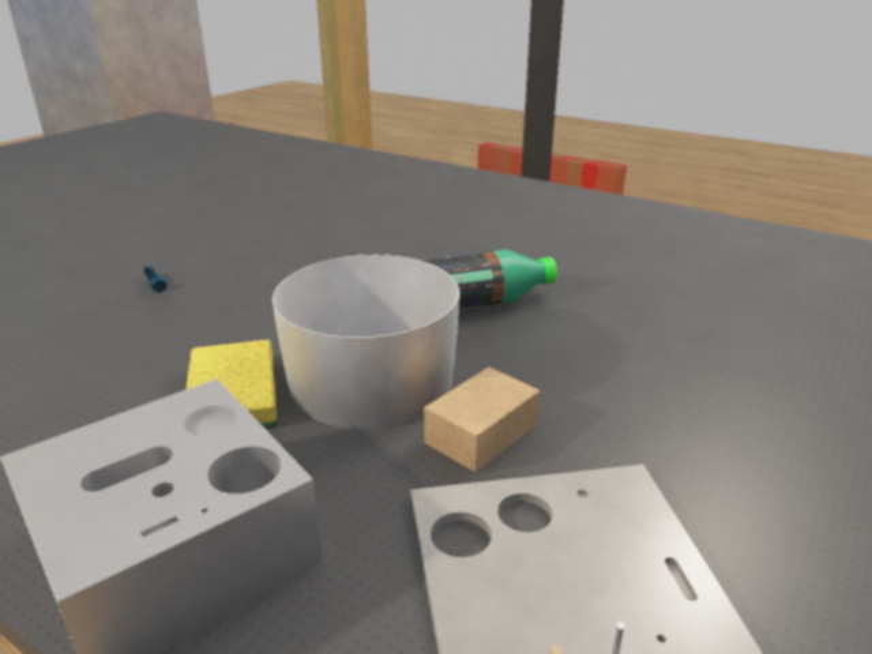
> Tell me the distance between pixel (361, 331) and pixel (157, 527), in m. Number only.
0.354
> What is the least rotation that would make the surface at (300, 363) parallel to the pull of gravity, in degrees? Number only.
3
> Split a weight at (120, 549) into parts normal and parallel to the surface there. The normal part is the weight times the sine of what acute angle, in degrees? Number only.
90
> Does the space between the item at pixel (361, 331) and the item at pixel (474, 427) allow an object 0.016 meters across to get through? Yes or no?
yes
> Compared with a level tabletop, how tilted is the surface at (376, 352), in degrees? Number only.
88
